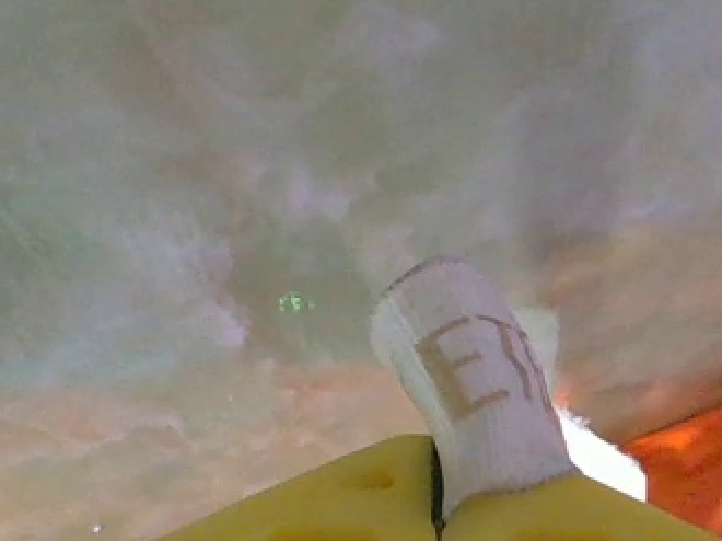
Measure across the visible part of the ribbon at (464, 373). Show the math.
Actual size ≈ 2.2 cm
Opposite edges: (418, 268), (515, 488)
Size in pixels = √((515 − 418)² + (488 − 268)²) = 240 px
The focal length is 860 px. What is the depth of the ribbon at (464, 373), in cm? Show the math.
Depth = focal length × actual size / size in pixels = 860 × 2.2 / 240 = 7.9 cm
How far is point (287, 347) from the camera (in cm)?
15.9
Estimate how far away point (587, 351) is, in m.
0.223
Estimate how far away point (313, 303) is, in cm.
15.0
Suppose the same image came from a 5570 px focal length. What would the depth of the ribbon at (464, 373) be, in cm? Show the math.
Depth = focal length × actual size / size in pixels = 5570 × 2.2 / 240 = 51.1 cm
